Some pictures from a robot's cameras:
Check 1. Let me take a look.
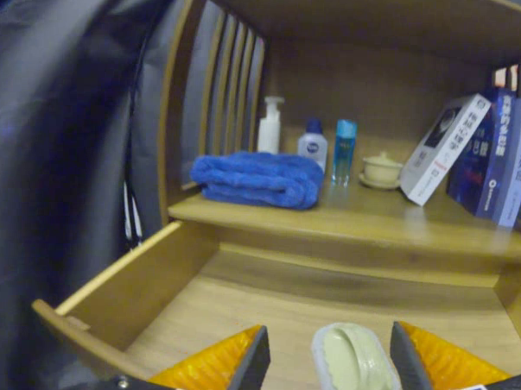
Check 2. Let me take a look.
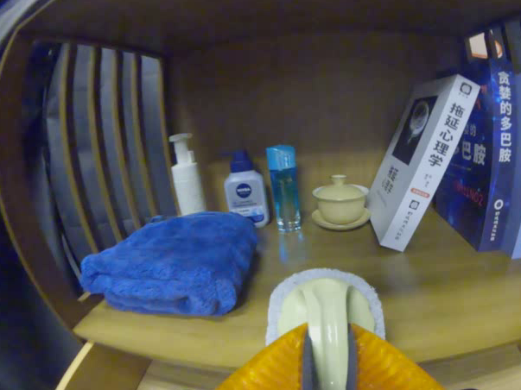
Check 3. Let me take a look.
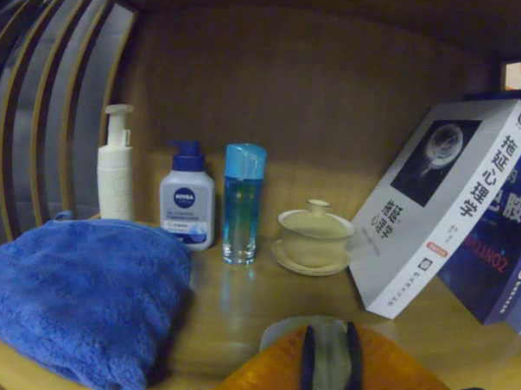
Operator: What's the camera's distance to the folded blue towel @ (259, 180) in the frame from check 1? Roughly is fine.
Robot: ~37 cm
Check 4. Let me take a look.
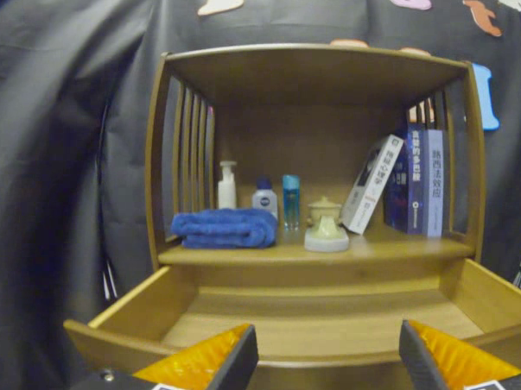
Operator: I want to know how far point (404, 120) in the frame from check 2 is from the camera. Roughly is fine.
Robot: ~38 cm
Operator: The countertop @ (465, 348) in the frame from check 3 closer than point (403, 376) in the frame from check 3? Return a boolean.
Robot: False
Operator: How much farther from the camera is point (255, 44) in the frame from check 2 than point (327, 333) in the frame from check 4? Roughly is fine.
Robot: 7 cm
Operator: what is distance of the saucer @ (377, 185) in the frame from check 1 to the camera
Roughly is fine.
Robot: ~50 cm
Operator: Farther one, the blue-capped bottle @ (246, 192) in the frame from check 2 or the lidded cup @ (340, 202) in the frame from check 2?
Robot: The blue-capped bottle
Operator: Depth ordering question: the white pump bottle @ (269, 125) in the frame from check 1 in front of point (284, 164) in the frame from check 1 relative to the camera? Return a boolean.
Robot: False
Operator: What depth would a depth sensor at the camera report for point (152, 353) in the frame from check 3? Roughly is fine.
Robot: ~13 cm
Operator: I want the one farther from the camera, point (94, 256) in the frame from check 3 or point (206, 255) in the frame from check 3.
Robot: Point (206, 255) in the frame from check 3
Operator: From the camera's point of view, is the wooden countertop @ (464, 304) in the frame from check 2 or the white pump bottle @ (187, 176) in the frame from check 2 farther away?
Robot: The white pump bottle
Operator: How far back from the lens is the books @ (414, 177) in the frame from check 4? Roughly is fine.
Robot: ~53 cm
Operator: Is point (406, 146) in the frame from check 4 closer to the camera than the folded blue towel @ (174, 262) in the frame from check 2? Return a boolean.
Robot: False
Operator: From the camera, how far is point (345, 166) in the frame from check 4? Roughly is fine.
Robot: ~74 cm
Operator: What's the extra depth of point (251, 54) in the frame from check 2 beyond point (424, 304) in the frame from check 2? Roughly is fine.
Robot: ~23 cm
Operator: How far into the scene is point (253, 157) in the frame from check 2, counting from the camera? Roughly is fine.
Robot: ~49 cm
